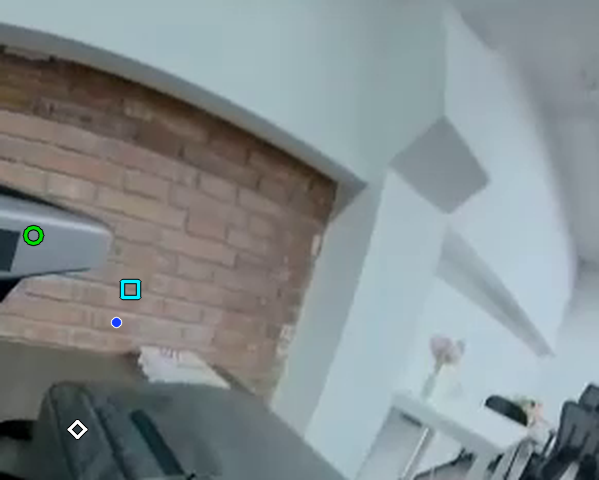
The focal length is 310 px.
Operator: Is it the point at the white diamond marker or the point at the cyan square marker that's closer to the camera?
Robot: The point at the white diamond marker is nearer the lens.
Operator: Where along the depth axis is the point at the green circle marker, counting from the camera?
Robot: Roughly 9.8 centimeters from the viewpoint.
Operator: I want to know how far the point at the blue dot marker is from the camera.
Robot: Estimated at 66.2 centimeters.
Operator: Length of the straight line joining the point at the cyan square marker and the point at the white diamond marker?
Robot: About 55.6 centimeters, straight-line.
